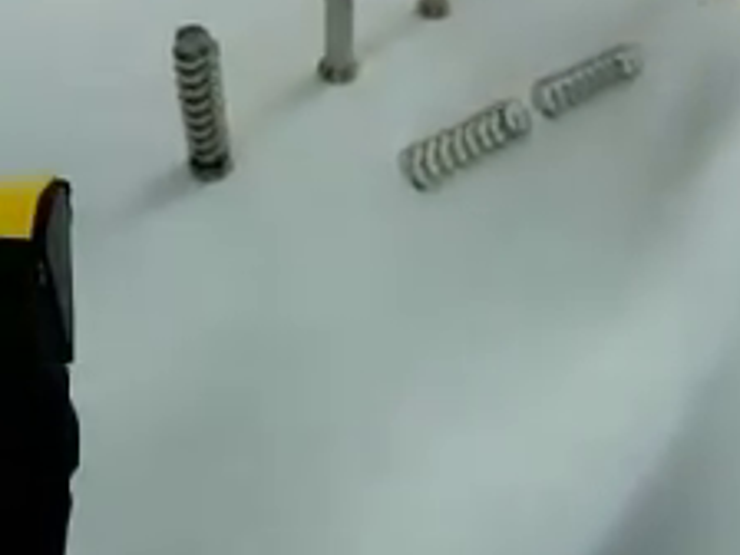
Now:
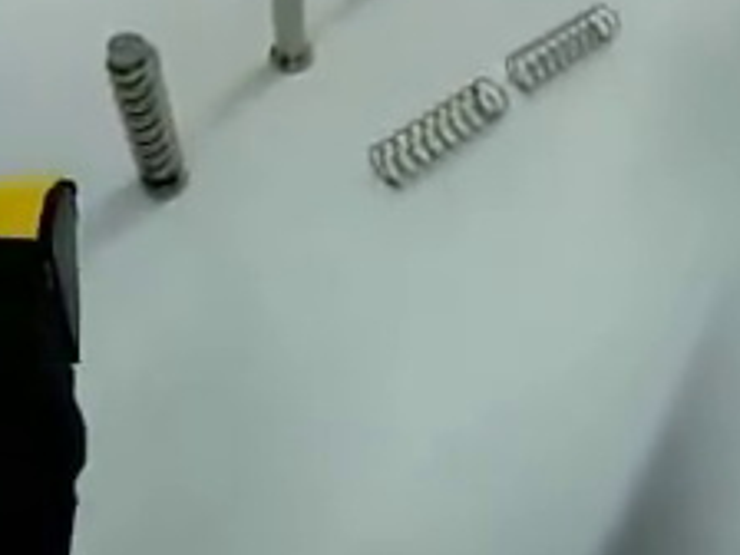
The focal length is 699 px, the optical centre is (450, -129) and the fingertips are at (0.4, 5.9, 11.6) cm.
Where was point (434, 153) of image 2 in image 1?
[460, 162]
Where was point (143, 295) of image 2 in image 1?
[181, 276]
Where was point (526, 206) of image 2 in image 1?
[541, 216]
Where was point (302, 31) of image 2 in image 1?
[349, 47]
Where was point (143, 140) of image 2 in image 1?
[197, 125]
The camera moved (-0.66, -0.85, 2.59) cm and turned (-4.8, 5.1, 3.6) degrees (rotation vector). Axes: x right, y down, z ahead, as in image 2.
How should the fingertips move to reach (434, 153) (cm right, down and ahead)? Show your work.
In image 1: (460, 162)
Lens distortion: large, but it mostly cancels out here
With the camera's turn undone = (460, 162) rotated by (4.8, -5.1, -3.6) degrees = (414, 97)
Parallax in y = 97 − 153 = -56 px
Pixels from centre = 97 − (-129) = 226 px
Depth = (focal length × move down − pixels from centre × move ahead) ÷ parallax = (699 × (-0.85) − 226 × 2.59) ÷ (-56) = (-594.15 − 585.34) ÷ (-56) = -1179.49 ÷ (-56) = 21.1 cm
Right of the camera ≈ -0.5 cm
Down from the camera ≈ 9.0 cm
Offset = (right, down, depth) − fingertips = (-0.5, 9.0, 21.1) − (0.4, 5.9, 11.6) = (-0.9, 3.1, 9.5) cm
Between the fingers? no
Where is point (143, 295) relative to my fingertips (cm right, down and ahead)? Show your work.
In image 1: (181, 276)
Lens distortion: too large to triangulate
Depth ≈ 15.7 cm
Right of the camera ≈ -8.6 cm
Down from the camera ≈ 12.0 cm
Offset = (right, down, depth) − fingertips = (-8.6, 12.0, 15.7) − (0.4, 5.9, 11.6) = (-9.0, 6.1, 4.1) cm
Between the fingers? no
